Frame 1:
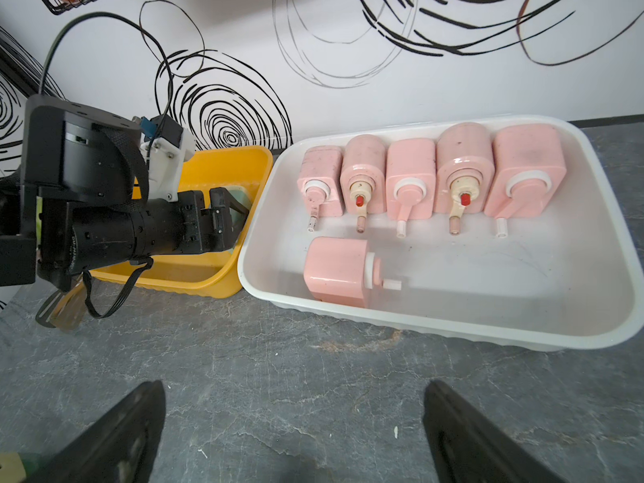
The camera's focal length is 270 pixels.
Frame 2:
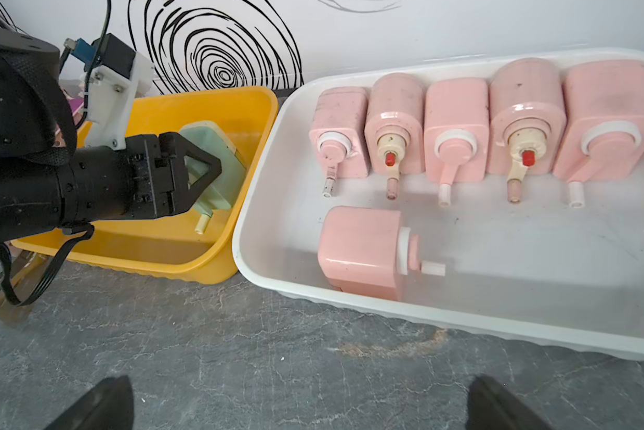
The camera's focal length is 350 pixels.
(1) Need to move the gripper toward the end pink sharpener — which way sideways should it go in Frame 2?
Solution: right
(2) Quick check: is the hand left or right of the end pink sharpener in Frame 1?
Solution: left
